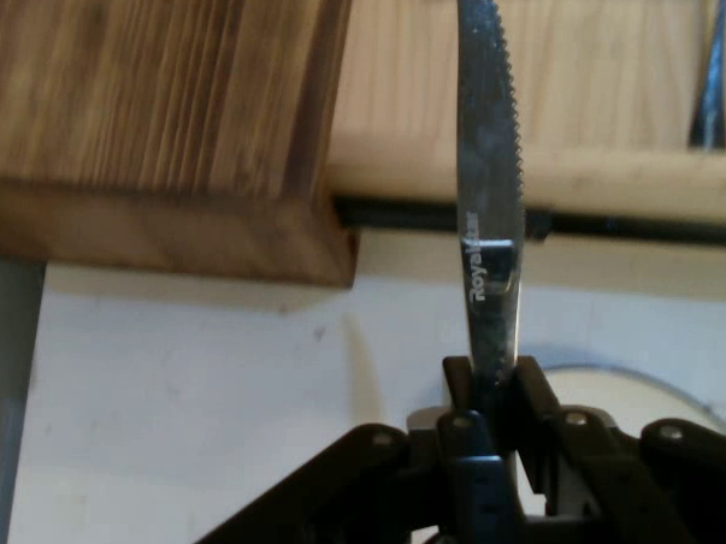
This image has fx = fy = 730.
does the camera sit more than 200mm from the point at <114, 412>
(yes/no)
Yes.
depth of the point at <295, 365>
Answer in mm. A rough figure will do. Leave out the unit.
435
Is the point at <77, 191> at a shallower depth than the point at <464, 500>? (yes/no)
No.
